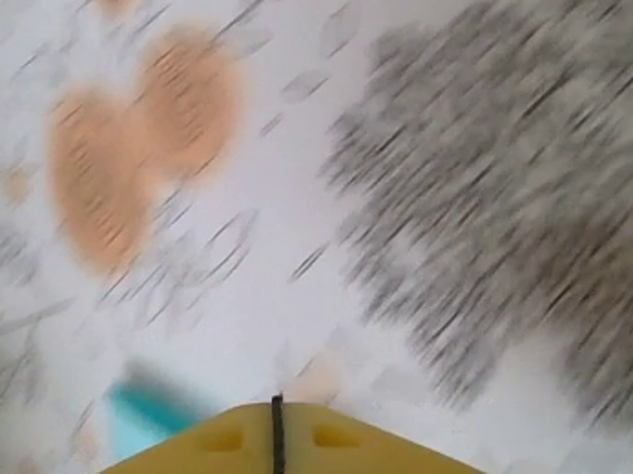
Query: Which is at less depth: the surface at column 425, row 161 or the paper located at column 148, row 412?
A: the surface at column 425, row 161
B: the paper located at column 148, row 412
Result: A
Query: Which is at less depth: the surface at column 93, row 298 or the surface at column 571, row 329?
A: the surface at column 571, row 329
B: the surface at column 93, row 298
Result: A
Query: Which is at less depth: the surface at column 272, row 161 or the surface at column 86, row 294?
A: the surface at column 272, row 161
B: the surface at column 86, row 294
Result: A
Query: Which is at less depth: the surface at column 522, row 183 or the surface at column 456, row 465?
A: the surface at column 456, row 465
B: the surface at column 522, row 183
Result: A
Query: What's the spatial distance between the paper located at column 148, row 412 and the surface at column 425, row 161?
A: 0.069m
B: 0.030m
C: 0.104m
D: 0.045m
Result: C
Query: In the actual world, the surface at column 522, row 183 is how far from the surface at column 272, row 161?
A: 0.105m
B: 0.225m
C: 0.049m
Result: C
